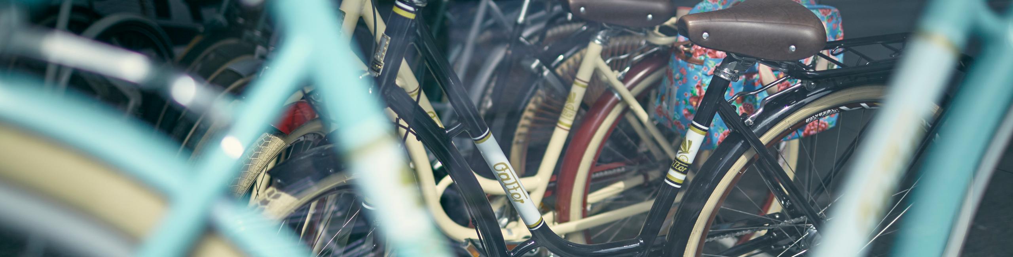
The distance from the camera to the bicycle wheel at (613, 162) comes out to 152 centimeters.
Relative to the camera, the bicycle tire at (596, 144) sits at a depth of 135 centimeters.
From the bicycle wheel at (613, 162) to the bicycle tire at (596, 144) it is 19 centimeters.
